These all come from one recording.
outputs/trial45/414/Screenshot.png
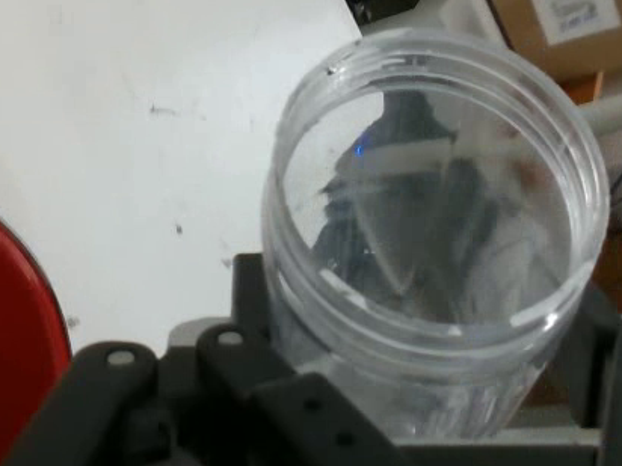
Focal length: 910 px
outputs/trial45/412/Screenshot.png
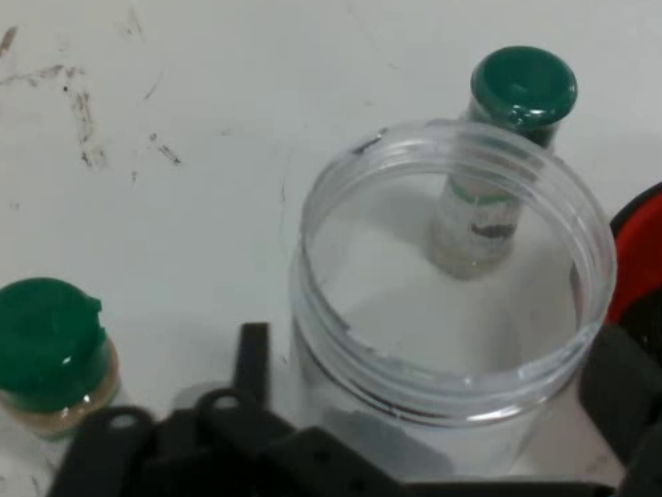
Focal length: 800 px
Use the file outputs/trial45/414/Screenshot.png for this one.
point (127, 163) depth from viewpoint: 0.496 meters
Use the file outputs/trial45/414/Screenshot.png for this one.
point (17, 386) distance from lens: 0.365 meters
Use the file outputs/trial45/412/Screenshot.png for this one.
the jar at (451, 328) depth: 0.348 meters
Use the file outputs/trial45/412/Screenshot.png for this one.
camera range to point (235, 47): 0.439 meters
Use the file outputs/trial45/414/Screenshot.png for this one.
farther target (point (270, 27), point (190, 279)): point (270, 27)
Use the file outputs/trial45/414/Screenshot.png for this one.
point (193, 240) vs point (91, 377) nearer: point (91, 377)
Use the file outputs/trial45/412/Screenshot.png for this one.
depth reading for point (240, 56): 0.434 meters
